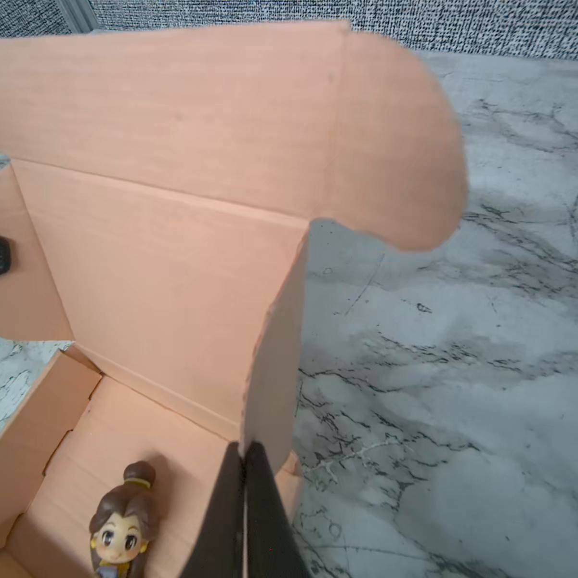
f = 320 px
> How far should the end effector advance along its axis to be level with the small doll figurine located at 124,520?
20 millimeters.
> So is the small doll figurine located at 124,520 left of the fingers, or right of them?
Left.
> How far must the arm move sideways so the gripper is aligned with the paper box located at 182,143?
Left by 20 millimeters.
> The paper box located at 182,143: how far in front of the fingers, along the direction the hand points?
39 millimeters.
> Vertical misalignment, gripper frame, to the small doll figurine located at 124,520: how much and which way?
Down by 63 millimeters.
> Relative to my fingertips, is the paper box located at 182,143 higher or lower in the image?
Higher.
